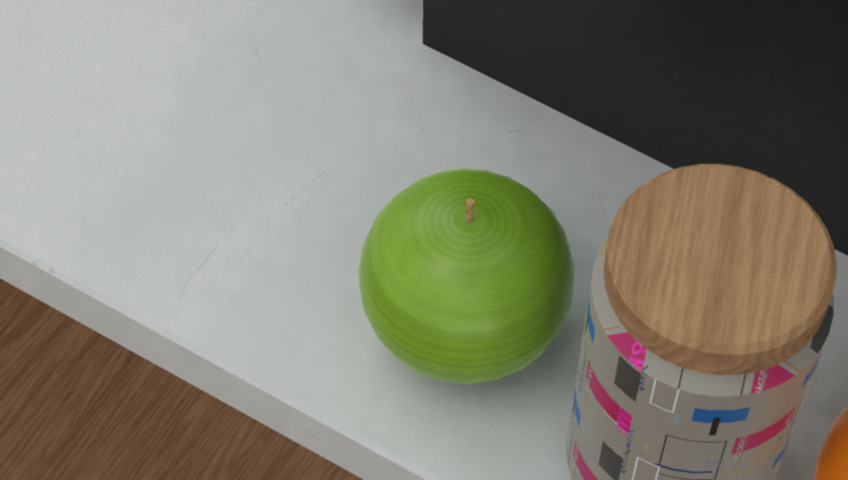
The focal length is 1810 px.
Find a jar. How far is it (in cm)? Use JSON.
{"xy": [701, 329], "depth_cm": 48.9}
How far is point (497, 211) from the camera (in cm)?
58.5
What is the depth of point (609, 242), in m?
0.507
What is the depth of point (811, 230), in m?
0.508
